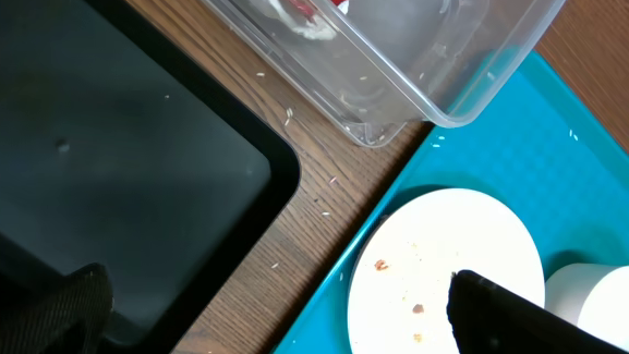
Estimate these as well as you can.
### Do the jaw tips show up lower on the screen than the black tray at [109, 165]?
Yes.

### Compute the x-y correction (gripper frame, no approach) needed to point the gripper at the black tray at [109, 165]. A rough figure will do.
Left 12 centimeters and down 4 centimeters.

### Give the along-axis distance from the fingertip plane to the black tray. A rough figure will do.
Around 14 centimeters.

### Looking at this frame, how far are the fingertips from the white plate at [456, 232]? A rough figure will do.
Around 26 centimeters.

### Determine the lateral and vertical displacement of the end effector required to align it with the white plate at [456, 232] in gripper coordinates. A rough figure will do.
Right 15 centimeters and down 12 centimeters.

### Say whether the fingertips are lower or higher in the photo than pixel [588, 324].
Higher.

